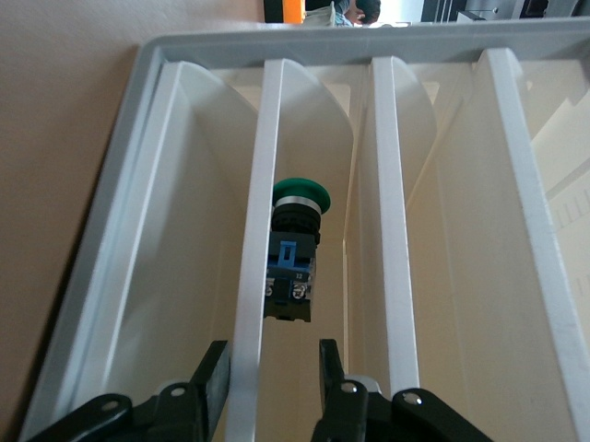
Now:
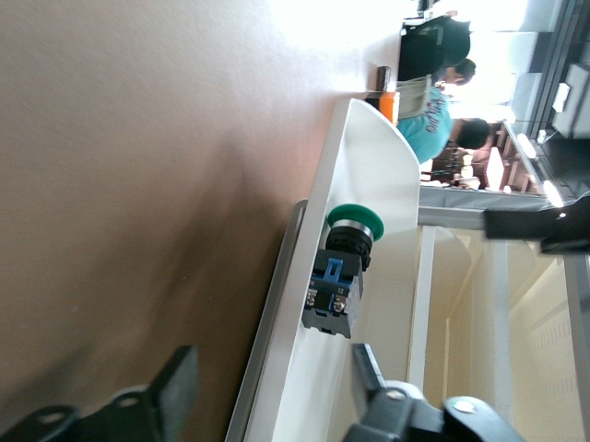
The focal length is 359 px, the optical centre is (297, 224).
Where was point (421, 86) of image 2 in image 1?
[327, 15]
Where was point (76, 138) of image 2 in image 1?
out of view
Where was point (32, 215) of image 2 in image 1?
out of view
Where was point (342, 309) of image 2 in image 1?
moved
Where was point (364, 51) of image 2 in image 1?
out of view
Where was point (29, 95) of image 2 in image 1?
out of view
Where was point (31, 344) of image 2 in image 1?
out of view
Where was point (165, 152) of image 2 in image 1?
out of view
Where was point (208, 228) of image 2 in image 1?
out of view
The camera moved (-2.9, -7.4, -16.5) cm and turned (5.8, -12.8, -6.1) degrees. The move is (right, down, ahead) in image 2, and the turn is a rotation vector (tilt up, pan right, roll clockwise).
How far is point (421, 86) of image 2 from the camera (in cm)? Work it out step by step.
Same point in image 1: (327, 15)
Lens distortion: small
Corrected for the turn = (327, 15) rotated by (-5.8, 12.8, 6.1) degrees = (427, 61)
Parallax in y = 61 - 86 = -25 px
Pixels from centre = 61 - 224 = -163 px
Depth = (focal length × move down - pixels from centre × move ahead) / parallax = (359 × (-7.4) - (-163) × (-16.5)) / (-25) = (-2656.6 - 2689.5) / (-25) = -5346.1 / (-25) = 213.8 cm
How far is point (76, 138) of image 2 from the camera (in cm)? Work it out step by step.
Same point in image 1: out of view, so can't triangulate
Depth ≈ 15.0 cm
